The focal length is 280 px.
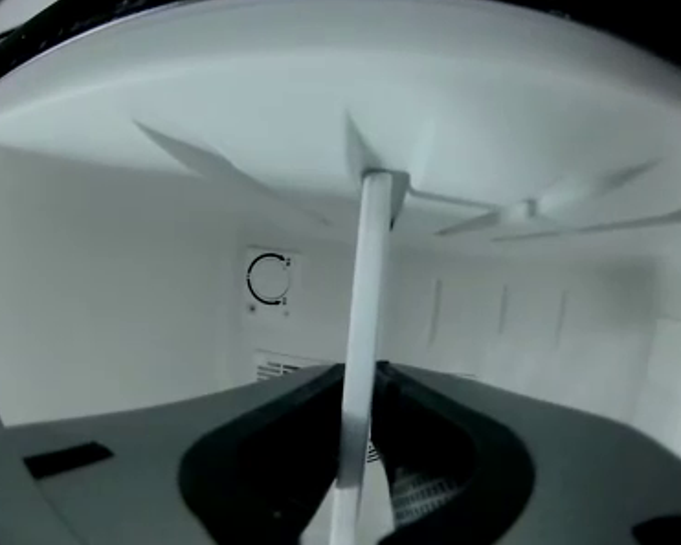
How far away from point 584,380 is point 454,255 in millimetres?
179

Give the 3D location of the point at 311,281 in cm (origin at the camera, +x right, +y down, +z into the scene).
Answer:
(-2.5, 0.8, 23.8)

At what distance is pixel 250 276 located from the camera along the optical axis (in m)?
0.24

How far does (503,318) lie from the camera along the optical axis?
21.8cm

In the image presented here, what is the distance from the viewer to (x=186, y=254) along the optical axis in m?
0.25

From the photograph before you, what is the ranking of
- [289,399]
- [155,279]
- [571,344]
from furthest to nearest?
[155,279]
[571,344]
[289,399]

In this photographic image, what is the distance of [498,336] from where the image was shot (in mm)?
220

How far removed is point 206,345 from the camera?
0.847 feet

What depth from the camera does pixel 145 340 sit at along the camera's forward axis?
0.27m

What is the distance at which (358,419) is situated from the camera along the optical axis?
3.50 inches

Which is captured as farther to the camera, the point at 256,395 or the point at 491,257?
the point at 491,257

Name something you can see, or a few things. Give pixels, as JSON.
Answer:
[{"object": "shelf", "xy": [358, 316]}]

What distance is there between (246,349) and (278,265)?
0.09m

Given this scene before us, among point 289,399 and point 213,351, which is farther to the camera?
point 213,351

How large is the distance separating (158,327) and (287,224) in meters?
0.18

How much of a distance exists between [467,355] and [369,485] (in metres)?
0.16

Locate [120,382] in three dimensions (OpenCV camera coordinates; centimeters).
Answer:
(-26.5, 14.0, 28.7)

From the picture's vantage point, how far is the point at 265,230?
23.7cm
